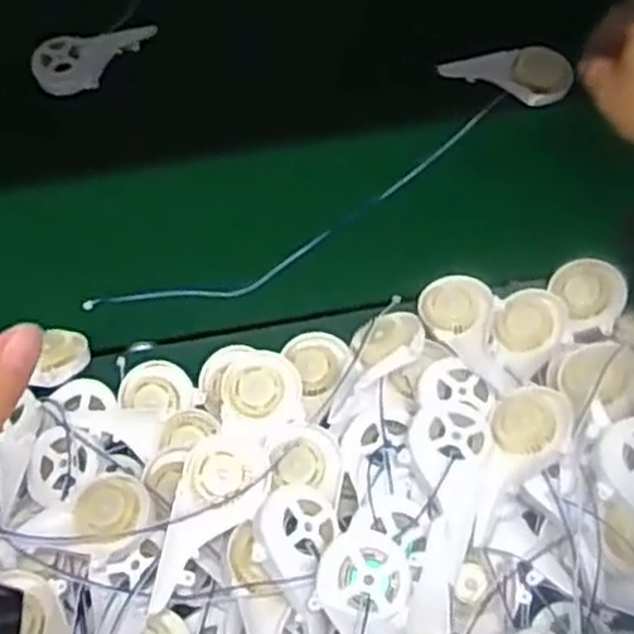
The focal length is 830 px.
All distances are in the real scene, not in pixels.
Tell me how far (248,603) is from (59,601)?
0.095m

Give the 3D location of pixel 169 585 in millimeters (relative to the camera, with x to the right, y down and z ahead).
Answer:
(-72, 131, 403)

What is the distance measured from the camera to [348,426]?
1.508 feet

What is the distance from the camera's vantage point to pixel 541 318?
1.622 feet

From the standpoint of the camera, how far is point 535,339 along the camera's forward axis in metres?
0.494

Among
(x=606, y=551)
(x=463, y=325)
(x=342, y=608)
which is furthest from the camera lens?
(x=463, y=325)

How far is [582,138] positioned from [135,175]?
0.312 m

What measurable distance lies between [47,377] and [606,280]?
1.101ft

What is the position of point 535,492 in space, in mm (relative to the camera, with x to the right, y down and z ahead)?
(114, 92, 442)

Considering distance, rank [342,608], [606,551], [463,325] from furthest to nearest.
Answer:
[463,325] → [606,551] → [342,608]

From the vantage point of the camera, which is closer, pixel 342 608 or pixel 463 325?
pixel 342 608

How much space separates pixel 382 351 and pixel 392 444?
5.7 cm

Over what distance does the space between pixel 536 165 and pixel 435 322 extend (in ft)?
0.542

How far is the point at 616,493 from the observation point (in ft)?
1.364

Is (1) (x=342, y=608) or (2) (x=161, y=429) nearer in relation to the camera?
(1) (x=342, y=608)

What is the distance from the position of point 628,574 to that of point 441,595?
0.101 m

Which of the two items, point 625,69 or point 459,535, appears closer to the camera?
point 459,535

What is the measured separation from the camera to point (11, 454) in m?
0.447

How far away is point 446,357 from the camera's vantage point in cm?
48.2

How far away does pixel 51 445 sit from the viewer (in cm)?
45.2

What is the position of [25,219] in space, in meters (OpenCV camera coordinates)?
(-0.200, -0.067, 0.566)

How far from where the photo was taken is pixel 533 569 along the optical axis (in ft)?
1.387

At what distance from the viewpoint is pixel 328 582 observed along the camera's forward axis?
1.273 ft
